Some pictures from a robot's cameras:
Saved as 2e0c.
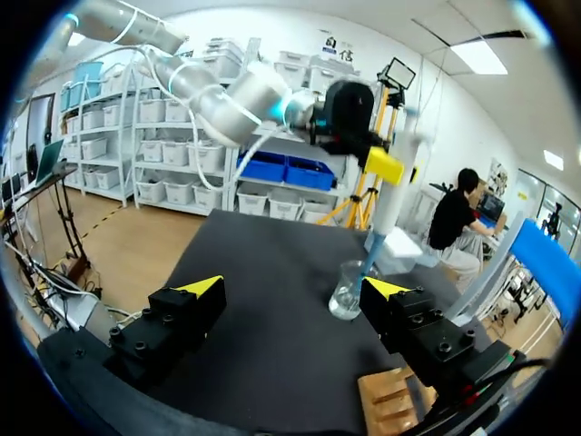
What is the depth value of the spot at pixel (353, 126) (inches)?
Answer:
9.1
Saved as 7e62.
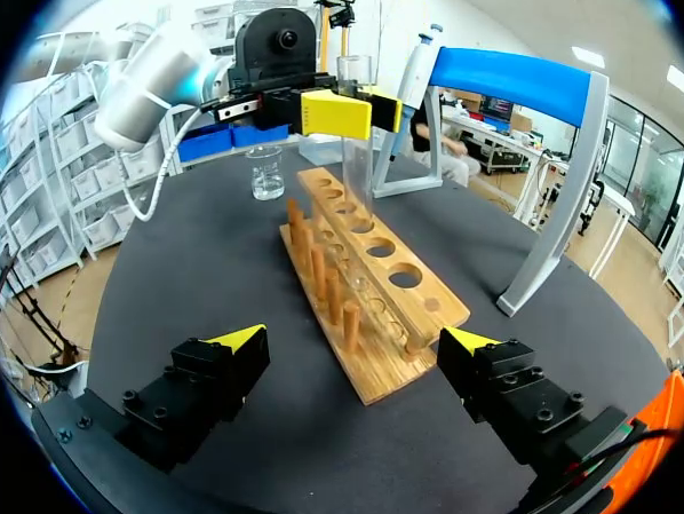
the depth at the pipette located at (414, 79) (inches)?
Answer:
9.9
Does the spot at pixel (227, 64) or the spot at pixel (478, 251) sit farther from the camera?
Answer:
spot at pixel (478, 251)
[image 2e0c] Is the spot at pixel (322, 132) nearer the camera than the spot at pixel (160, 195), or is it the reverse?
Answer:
spot at pixel (322, 132)
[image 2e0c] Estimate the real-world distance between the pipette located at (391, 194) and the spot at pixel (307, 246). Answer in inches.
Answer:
11.5
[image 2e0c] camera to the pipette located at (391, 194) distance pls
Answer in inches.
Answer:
7.6
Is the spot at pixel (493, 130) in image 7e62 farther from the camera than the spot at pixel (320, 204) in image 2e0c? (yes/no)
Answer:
no
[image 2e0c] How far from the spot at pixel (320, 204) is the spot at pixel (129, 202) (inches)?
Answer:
93.6
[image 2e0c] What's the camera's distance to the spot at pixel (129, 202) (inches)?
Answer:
68.7
